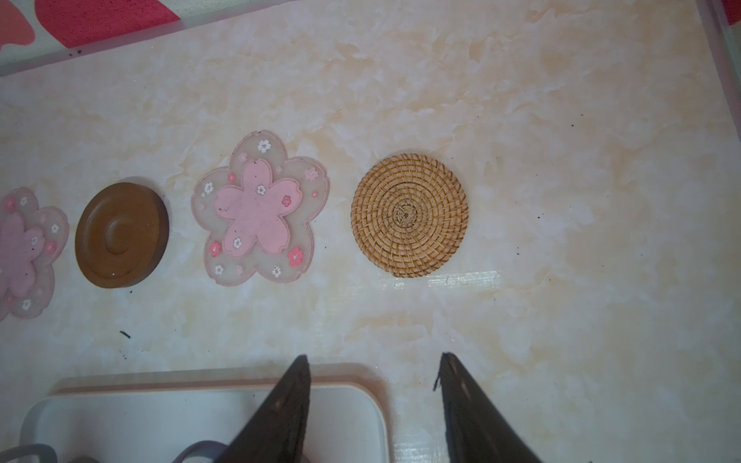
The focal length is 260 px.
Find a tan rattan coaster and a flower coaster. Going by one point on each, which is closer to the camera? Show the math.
Tan rattan coaster: at (410, 206), depth ≈ 24.4 cm
Flower coaster: at (256, 201), depth ≈ 27.4 cm
Depths: 24.4 < 27.4
Closer: tan rattan coaster
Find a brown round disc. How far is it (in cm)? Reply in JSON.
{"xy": [124, 224], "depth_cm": 28.7}
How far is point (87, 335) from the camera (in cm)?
28.3
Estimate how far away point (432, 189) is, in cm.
24.1
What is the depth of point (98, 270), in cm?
28.2
